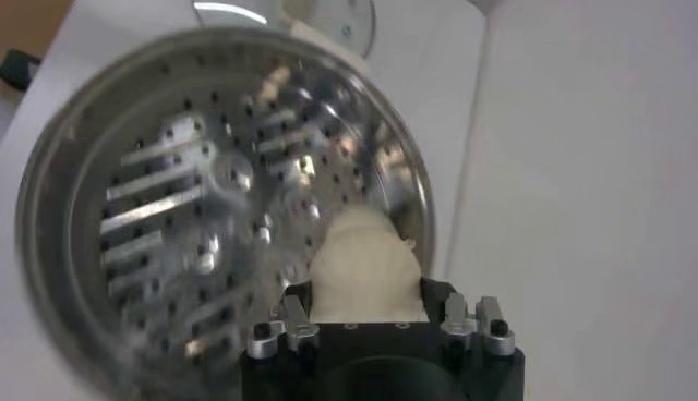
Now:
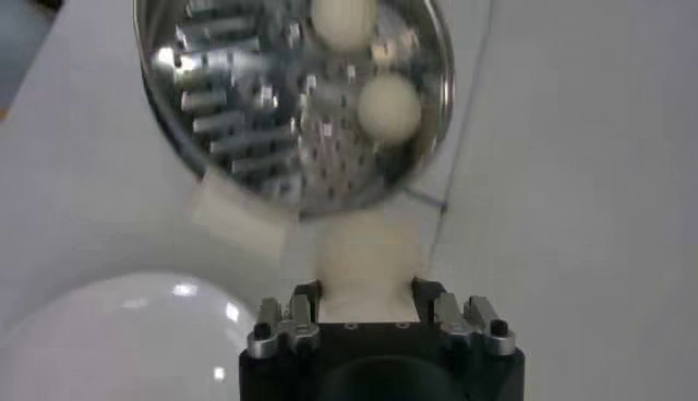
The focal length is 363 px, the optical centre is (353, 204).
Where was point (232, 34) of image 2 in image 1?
[169, 193]
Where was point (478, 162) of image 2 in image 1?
[475, 258]
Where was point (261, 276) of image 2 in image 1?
out of view
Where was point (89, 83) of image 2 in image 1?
hidden
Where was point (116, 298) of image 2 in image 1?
out of view
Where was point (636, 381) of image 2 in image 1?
out of view
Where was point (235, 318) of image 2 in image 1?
out of view
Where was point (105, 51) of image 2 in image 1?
hidden
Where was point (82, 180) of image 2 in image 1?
[15, 352]
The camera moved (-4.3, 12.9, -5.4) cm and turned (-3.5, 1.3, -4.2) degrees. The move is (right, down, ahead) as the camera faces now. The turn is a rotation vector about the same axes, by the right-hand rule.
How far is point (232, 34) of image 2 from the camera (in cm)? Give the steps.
Match in image 1: (169, 193)
Lens distortion: small
With the camera's turn undone = (169, 193) rotated by (3.5, -1.3, 4.2) degrees = (160, 156)
Parallax in y = 156 − 34 = 122 px
Pixels from centre = 156 − 204 = -48 px
Depth = (focal length × move down − pixels from centre × move ahead) / parallax = (363 × 12.9 − (-48) × (-5.4)) / 122 = (4682.7 − 259.2) / 122 = 4423.5 / 122 = 36.3 cm
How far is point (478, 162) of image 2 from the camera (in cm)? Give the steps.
Match in image 1: (475, 258)
Lens distortion: small
With the camera's turn undone = (475, 258) rotated by (3.5, -1.3, 4.2) degrees = (462, 244)
Parallax in y = 244 − 162 = 82 px
Pixels from centre = 244 − 204 = 40 px
Depth = (focal length × move down − pixels from centre × move ahead) / parallax = (363 × 12.9 − 40 × (-5.4)) / 82 = (4682.7 − (-216)) / 82 = 4898.7 / 82 = 59.7 cm
